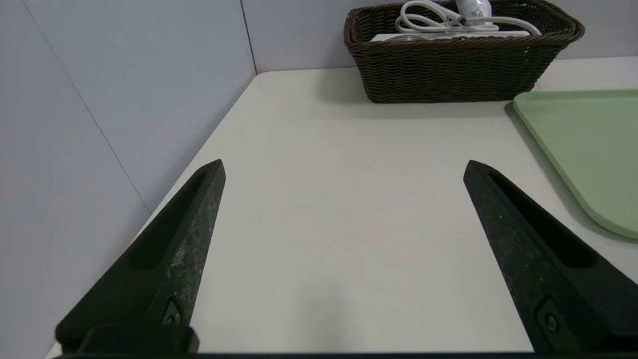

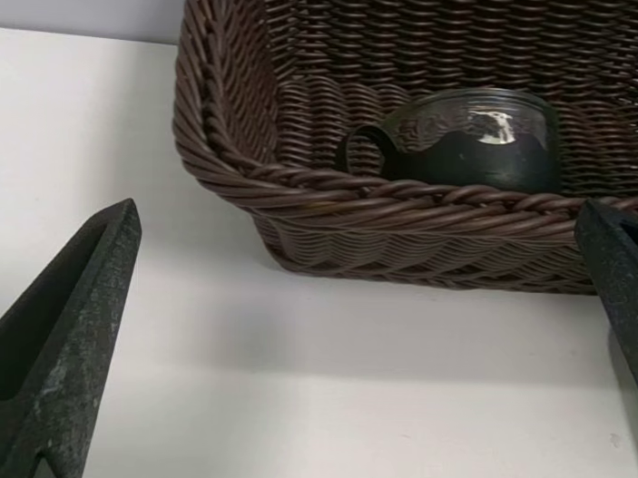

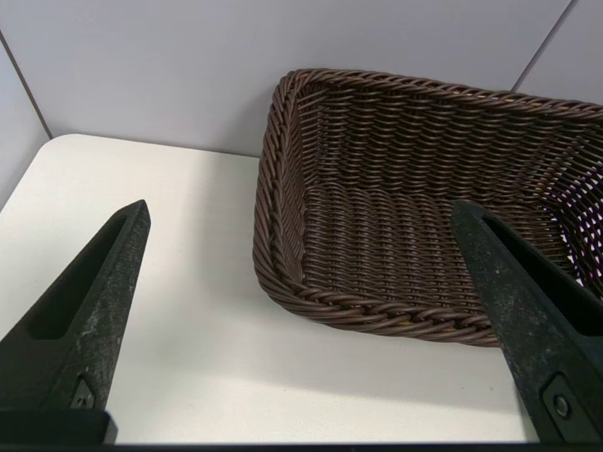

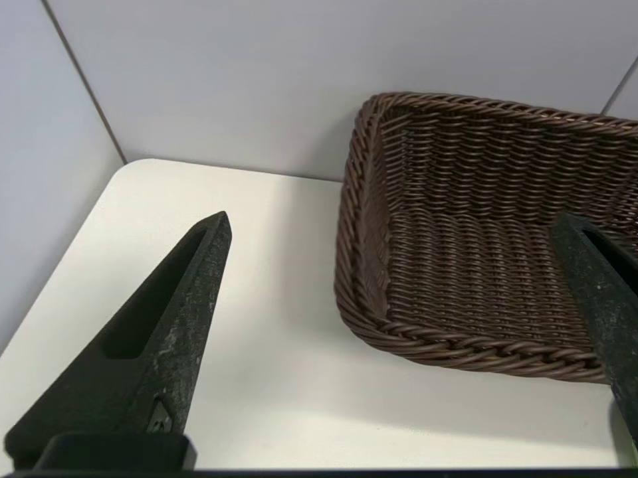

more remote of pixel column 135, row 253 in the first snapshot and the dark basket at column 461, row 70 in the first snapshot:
the dark basket at column 461, row 70 in the first snapshot
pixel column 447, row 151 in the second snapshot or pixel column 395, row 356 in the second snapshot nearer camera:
pixel column 447, row 151 in the second snapshot
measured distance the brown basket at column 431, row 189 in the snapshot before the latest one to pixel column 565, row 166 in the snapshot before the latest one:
0.107 meters
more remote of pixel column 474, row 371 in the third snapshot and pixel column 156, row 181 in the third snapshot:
pixel column 156, row 181 in the third snapshot
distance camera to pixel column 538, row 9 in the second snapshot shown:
0.318 meters
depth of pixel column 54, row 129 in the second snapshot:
0.312 meters
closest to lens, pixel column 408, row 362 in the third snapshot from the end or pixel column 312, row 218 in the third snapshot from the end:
pixel column 312, row 218 in the third snapshot from the end
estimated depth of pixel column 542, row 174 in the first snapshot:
0.338 meters
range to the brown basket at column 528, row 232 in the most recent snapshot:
0.354 meters
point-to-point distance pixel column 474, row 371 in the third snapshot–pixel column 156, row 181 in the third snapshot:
0.300 meters
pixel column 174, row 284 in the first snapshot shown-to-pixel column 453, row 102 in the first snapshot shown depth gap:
0.399 meters
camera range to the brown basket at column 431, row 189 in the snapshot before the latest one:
0.375 meters
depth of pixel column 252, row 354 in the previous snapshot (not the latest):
0.287 meters
